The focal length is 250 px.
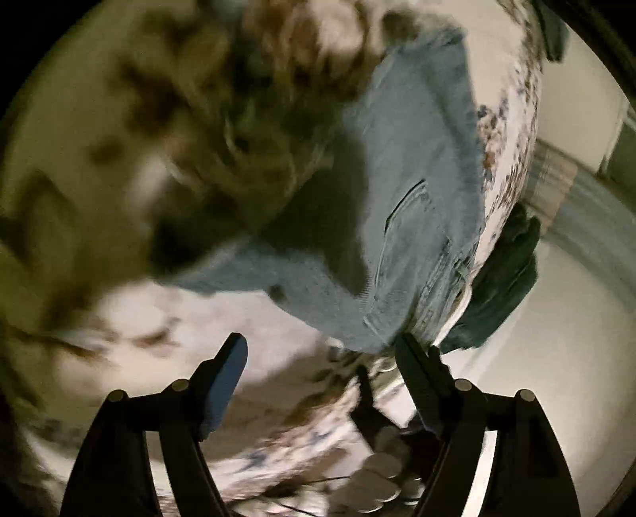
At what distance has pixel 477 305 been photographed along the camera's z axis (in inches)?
51.23

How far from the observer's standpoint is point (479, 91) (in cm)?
25.8

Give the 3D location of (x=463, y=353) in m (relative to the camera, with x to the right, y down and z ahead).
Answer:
(1.247, 0.730, 1.709)

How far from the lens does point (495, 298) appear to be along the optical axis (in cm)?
128.0

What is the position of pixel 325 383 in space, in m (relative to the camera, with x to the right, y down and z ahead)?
(0.017, 0.223, 0.433)

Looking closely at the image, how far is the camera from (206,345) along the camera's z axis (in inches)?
7.94

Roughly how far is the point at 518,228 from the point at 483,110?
119.6 cm

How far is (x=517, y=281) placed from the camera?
1.223 metres

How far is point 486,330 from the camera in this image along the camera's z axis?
148.2 centimetres

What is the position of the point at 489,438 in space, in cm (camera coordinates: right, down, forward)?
(152.7, 150.4, 132.7)

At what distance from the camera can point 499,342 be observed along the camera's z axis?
1591 mm

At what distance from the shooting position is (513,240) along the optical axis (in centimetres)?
108.1

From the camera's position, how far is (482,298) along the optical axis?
4.002ft
